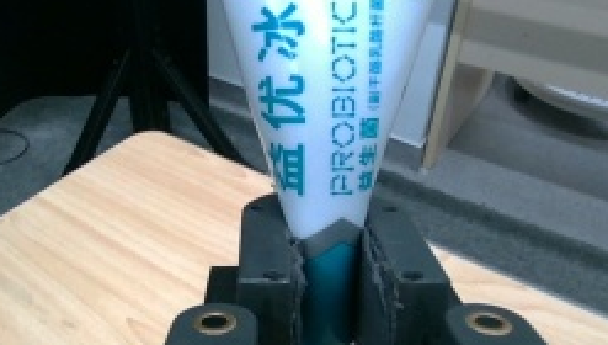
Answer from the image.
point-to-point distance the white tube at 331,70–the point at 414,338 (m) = 0.04
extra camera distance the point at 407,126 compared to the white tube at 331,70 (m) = 1.42
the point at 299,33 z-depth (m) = 0.08
